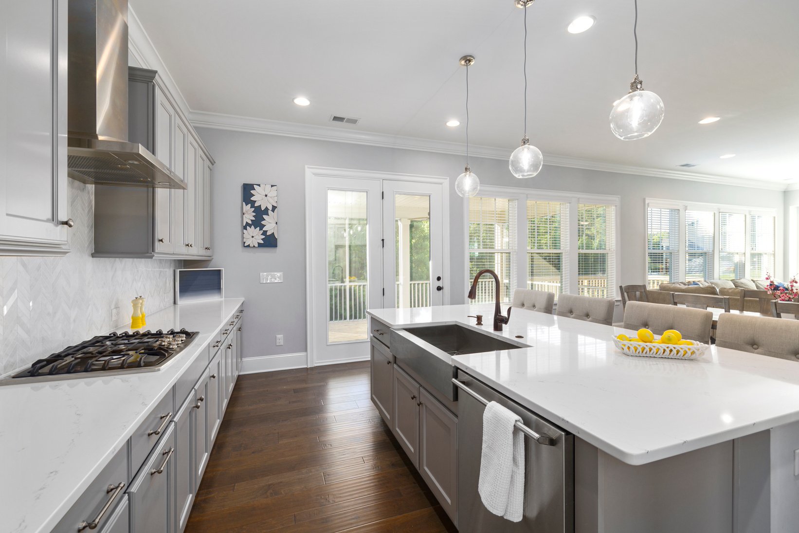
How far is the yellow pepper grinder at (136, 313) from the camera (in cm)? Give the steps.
Opposite edges: (136, 297), (136, 329)
True size ≈ 20.7 cm
Size in the image = 329 - 297 = 32 px
Focal length ≈ 350 px
Depth = focal length × true size / size in the image = 350 × 20.7 / 32 = 226.4 cm
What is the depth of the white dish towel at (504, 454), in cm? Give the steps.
Opposite edges: (504, 406), (499, 516)
True size ≈ 33.7 cm
Size in the image = √((504 - 499)² + (516 - 406)²) = 110 px
Depth = focal length × true size / size in the image = 350 × 33.7 / 110 = 107.2 cm
